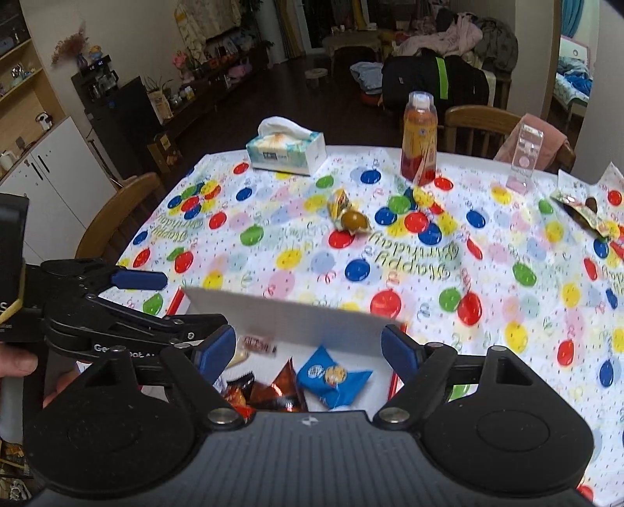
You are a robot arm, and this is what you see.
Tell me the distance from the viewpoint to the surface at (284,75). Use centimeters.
342.7 cm.
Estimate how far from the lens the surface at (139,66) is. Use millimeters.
2058 mm.
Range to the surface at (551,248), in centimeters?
39.4 cm.
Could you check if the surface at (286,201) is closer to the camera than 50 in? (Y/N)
Y.
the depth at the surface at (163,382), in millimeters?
77 mm.
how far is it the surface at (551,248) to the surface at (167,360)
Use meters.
0.581 m.
